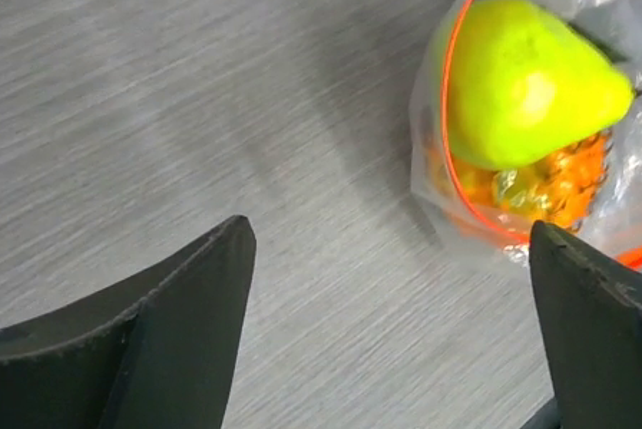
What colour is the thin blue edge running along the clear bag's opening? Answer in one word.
Orange
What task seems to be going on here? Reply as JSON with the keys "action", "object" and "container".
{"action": "putting in or taking out", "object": "pear", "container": "clear plastic bag"}
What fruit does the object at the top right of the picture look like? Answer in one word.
Pear
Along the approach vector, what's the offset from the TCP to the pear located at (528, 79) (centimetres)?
8.6
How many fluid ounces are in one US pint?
There are 16 US fluid ounces in one US pint.
